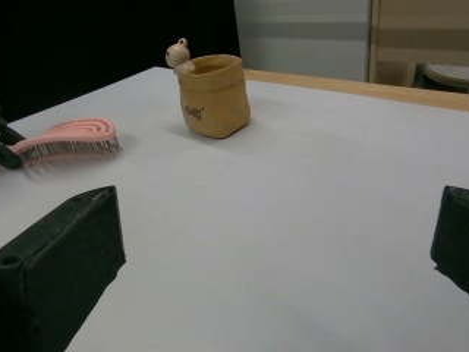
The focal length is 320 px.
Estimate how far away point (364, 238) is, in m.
0.216
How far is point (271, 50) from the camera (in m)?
1.696
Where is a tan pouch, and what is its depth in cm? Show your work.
Position in the image: (214, 96)
Edge pixels: (180, 102), (245, 91)
Size in the image = √((245 - 180)² + (102 - 91)²) = 66 px
True size ≈ 7.5 cm
Distance from the camera = focal length · true size / size in the image = 320 · 7.5 / 66 = 36.4 cm
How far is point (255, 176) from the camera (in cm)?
29.7
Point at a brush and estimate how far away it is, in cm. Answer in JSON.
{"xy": [79, 138], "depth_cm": 35.9}
